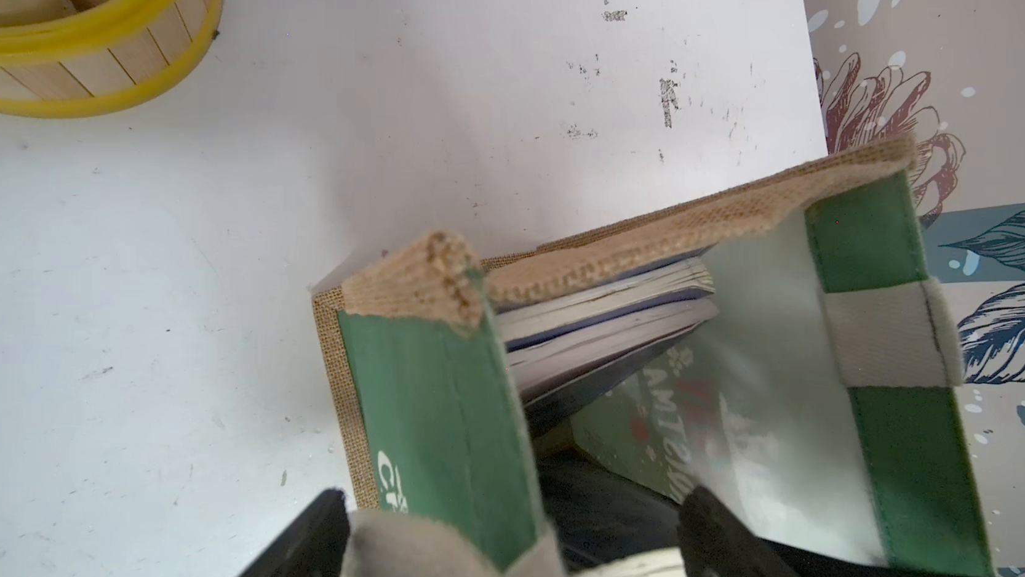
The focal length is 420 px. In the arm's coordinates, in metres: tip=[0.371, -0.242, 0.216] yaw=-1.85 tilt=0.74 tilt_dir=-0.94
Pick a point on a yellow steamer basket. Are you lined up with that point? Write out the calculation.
Yellow steamer basket: pixel (89, 63)
Where the gripper would land if it went straight down: (362, 383)
Offset right in the image: about -0.127 m
Offset up in the image: about 0.146 m
Image right, in the arm's axes = (cos(yaw), sin(yaw)) = (cos(-1.85), sin(-1.85)) = (-0.276, -0.961)
Image up, in the arm's axes = (-sin(yaw), cos(yaw)) = (0.961, -0.276)
Move = offset right * image right + offset up * image up = -0.127 * (-0.276, -0.961) + 0.146 * (0.961, -0.276) = (0.175, 0.082) m
Target = tip + move = (0.371, -0.242) + (0.175, 0.082) = (0.546, -0.160) m
Length of the move = sqrt(0.175^2 + 0.082^2) = 0.193 m
Lined up (within 0.02 m)? 0.193 >= 0.02, so no
